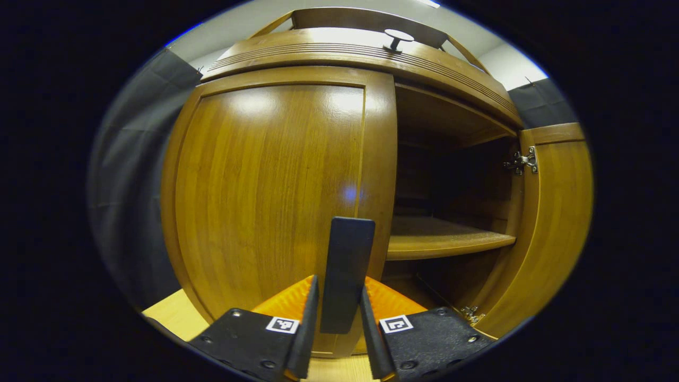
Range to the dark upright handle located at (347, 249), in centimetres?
Measured from the camera, the dark upright handle located at (347, 249) is 11.6cm away.

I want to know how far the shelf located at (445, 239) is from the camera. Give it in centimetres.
The depth of the shelf located at (445, 239) is 23.3cm.

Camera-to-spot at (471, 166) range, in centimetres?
The spot at (471, 166) sits 33.3cm from the camera.

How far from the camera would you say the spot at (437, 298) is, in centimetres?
From the lens, the spot at (437, 298) is about 36.7cm away.

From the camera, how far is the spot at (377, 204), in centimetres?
The camera is separated from the spot at (377, 204) by 20.5cm.

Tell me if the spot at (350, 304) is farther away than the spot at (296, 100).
No.

